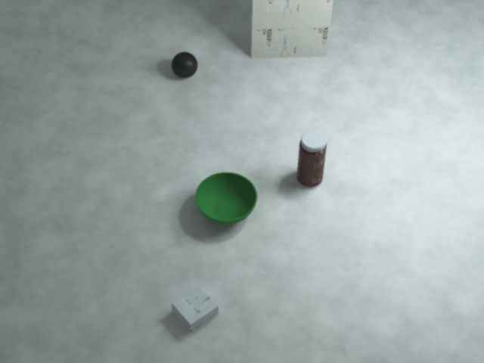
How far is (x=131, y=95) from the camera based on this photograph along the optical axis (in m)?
2.50

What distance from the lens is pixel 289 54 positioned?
2.58 meters

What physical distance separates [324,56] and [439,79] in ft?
0.99

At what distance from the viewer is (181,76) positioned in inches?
98.80

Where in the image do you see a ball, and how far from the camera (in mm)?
(184, 65), 2491 mm

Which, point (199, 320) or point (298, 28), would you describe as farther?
point (298, 28)

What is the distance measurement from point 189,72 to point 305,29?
31.2 centimetres

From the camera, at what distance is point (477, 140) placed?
2.42 meters

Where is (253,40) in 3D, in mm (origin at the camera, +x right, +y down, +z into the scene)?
(30, -357, 2538)

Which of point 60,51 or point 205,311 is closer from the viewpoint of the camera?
point 205,311

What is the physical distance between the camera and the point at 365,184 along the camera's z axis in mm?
2331

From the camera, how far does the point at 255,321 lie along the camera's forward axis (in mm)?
2099

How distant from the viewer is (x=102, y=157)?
237.4cm

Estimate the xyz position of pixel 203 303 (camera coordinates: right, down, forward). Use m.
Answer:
(-0.081, 0.254, 2.089)

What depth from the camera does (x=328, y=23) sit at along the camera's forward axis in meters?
2.50

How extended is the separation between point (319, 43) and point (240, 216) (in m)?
0.56

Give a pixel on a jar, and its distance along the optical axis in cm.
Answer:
(311, 158), 223.7 cm

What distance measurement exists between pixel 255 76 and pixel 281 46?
4.04 inches
